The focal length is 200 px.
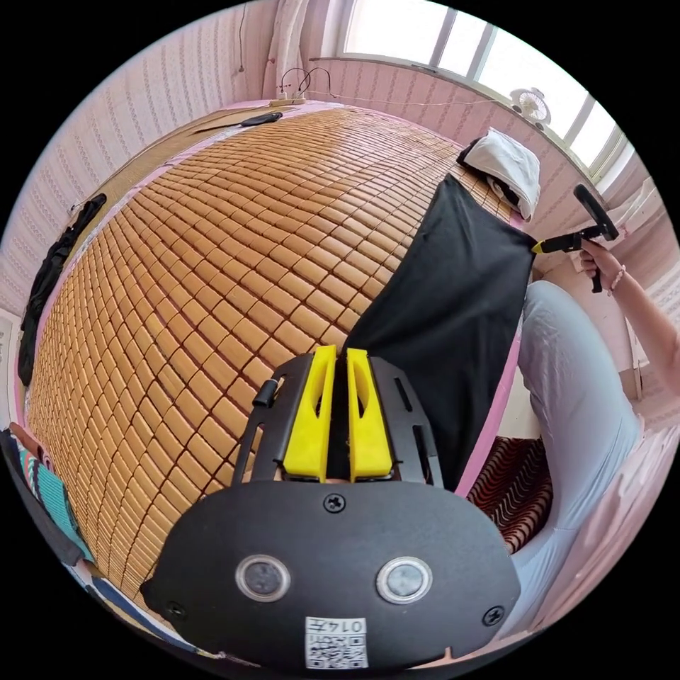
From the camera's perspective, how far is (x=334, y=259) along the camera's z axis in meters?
0.238

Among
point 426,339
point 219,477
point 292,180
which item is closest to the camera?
point 219,477

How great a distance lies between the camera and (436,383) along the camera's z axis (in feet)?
0.663

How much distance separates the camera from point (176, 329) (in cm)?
19.2

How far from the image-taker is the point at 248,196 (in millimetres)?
268

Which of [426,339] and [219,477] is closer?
[219,477]

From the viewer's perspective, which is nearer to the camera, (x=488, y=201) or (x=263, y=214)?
(x=263, y=214)

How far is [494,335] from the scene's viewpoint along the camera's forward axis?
0.221 metres

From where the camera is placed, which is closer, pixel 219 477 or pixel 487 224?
pixel 219 477

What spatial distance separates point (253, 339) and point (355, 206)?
258 mm

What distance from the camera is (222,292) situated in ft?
0.701

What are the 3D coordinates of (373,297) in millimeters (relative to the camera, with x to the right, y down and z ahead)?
(36, -59, 228)

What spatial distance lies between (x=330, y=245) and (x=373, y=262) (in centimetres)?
6.2

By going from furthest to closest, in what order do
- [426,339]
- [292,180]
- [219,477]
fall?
[292,180], [426,339], [219,477]

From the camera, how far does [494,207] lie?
1.166 ft

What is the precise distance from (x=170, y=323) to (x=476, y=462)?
16.90 inches

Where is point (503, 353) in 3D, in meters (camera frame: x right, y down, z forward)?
(0.216, 0.008, 0.216)

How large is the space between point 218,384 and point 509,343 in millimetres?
366

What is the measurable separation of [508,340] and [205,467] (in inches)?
15.72

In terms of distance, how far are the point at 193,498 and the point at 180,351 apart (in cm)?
16.5

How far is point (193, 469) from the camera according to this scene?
147mm

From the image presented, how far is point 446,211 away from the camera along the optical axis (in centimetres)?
30.5

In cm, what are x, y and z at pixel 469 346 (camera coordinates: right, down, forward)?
(15.3, -0.2, 21.4)
